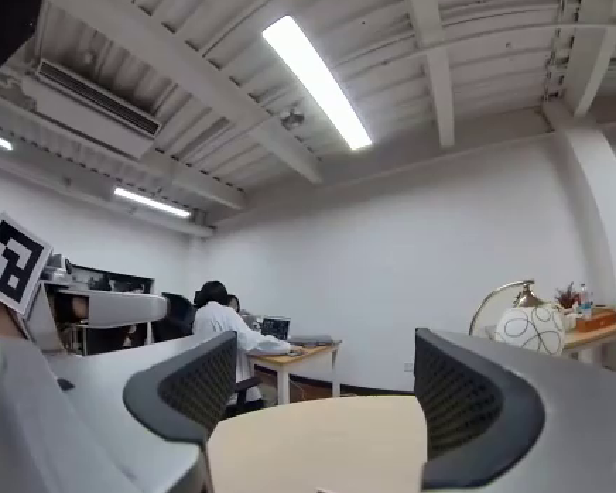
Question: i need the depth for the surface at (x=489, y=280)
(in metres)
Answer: Estimated at 1.66 metres.

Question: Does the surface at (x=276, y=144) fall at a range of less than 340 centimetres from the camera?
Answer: Yes.

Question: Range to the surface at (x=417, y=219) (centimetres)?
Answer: I'd estimate 216 centimetres.

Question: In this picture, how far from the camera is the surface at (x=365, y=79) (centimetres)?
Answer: I'd say 157 centimetres.

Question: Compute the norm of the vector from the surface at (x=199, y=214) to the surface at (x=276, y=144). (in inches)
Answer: Estimated: 129 inches.

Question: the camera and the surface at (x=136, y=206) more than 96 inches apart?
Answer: Yes.

